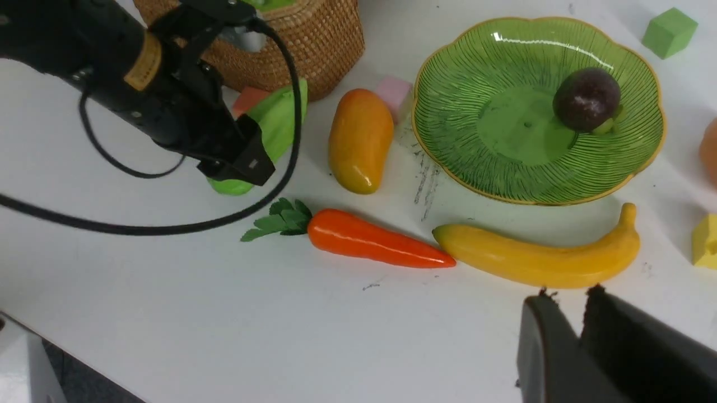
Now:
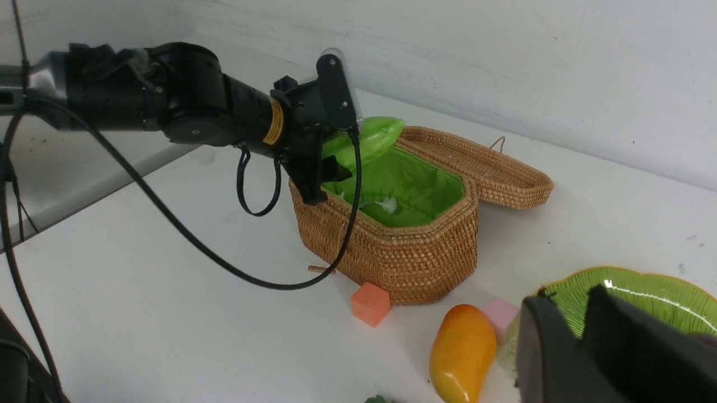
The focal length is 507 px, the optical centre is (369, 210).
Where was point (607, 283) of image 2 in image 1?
[497, 36]
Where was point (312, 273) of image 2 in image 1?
hidden
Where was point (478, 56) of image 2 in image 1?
out of view
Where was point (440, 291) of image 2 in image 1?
[329, 82]
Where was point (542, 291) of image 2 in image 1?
[432, 58]
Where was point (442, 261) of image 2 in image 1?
[323, 45]
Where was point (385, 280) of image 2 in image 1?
[265, 79]
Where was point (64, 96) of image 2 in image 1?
moved
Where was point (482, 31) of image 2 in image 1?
out of view
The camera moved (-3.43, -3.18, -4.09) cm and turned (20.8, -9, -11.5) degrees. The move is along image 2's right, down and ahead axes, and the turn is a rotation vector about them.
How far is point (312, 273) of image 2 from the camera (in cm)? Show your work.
Same point in image 1: hidden, so can't triangulate
Depth by eye ≈ 73.2 cm
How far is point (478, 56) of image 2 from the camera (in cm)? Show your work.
Same point in image 1: out of view, so can't triangulate
Depth by eye ≈ 92.1 cm
